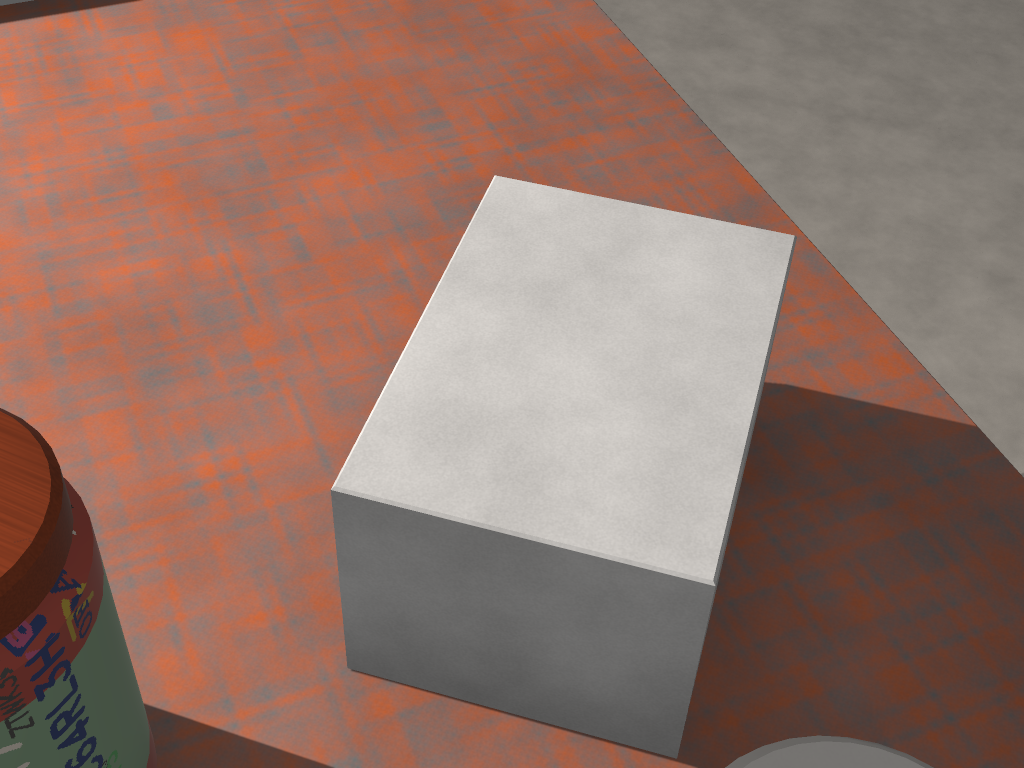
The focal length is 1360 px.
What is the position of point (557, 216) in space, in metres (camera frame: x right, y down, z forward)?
(0.014, -0.051, 0.412)

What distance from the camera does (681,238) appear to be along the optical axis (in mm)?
407

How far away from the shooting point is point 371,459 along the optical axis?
0.339 meters

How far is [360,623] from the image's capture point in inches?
14.53

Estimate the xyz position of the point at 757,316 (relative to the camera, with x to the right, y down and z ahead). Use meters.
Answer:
(0.069, -0.019, 0.382)

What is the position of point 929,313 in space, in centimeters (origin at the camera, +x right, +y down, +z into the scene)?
(46.8, -7.9, 152.5)

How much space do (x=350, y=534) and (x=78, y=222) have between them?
24.7cm

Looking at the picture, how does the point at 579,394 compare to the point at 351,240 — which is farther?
the point at 351,240

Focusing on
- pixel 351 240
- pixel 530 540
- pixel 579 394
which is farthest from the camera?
pixel 351 240

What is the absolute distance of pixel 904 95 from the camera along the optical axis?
1.846 m

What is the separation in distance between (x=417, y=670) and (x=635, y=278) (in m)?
0.127

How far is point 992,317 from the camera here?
1523mm

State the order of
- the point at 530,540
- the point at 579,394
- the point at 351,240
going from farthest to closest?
the point at 351,240 → the point at 579,394 → the point at 530,540

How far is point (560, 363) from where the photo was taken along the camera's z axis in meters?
0.366

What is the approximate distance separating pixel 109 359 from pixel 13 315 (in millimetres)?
45

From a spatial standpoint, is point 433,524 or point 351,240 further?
point 351,240

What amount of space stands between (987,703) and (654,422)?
0.131 m

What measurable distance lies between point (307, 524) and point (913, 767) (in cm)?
19.3

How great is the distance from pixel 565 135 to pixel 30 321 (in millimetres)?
232

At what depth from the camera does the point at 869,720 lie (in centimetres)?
38.1

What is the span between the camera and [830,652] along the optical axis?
397 mm

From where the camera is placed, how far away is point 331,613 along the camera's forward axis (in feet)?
1.315

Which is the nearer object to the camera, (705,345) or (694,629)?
(694,629)
